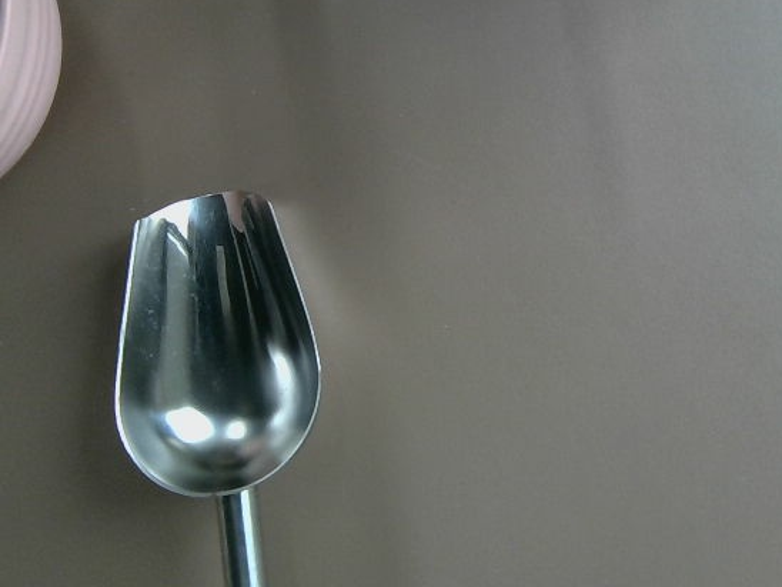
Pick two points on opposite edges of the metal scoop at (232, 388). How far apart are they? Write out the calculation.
Physical size ~ 9.7 cm
Endpoints: (117, 378), (316, 396)
Size in the image = sqrt((316 - 117)**2 + (396 - 378)**2) = 200 px
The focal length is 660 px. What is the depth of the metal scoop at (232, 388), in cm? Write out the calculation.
Depth = focal length * physical size / size in the image = 660 * 9.7 / 200 = 32.0 cm
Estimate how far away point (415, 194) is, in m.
0.36
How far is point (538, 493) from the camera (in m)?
0.35
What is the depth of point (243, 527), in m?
0.31
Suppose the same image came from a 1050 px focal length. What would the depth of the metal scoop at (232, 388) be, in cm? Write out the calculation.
Depth = focal length * physical size / size in the image = 1050 * 9.7 / 200 = 50.9 cm
